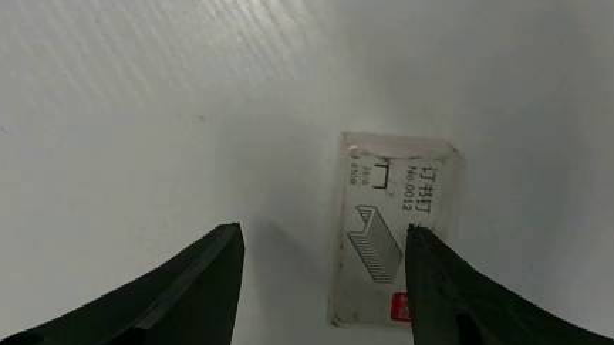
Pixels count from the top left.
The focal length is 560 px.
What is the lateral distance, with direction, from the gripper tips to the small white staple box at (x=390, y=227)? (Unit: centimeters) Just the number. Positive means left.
-1.9
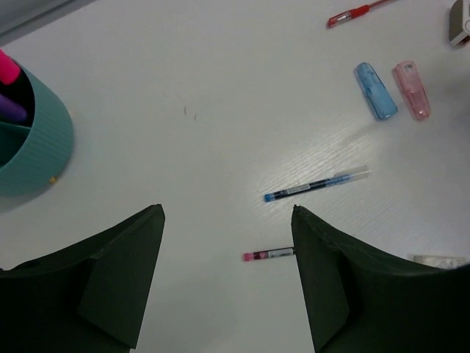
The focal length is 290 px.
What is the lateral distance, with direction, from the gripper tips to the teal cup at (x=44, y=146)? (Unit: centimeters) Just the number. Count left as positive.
19.4
